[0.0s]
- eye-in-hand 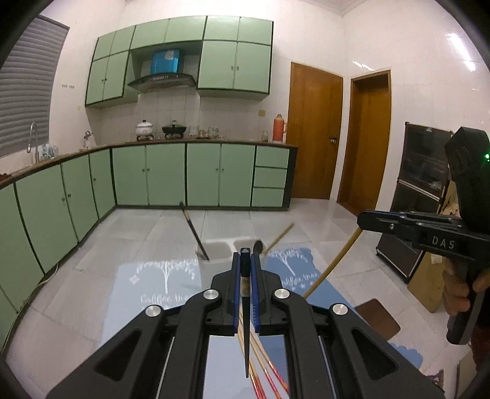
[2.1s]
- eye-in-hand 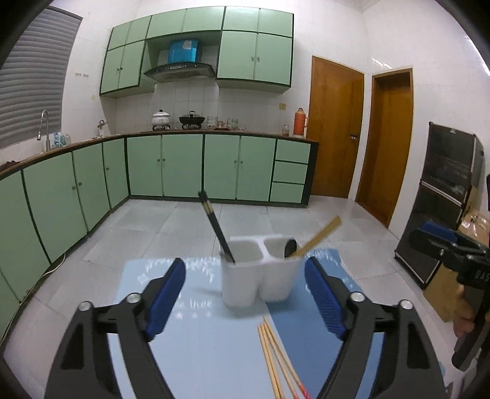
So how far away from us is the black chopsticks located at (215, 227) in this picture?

0.32 meters

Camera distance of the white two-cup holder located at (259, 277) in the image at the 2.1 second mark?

0.31 meters

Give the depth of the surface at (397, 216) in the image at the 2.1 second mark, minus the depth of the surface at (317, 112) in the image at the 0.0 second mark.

-0.66 meters

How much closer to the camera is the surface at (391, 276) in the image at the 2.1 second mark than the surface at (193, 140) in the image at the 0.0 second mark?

0.74 meters

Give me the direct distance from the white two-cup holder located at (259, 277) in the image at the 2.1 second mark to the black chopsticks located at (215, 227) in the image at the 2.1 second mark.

0.11 meters

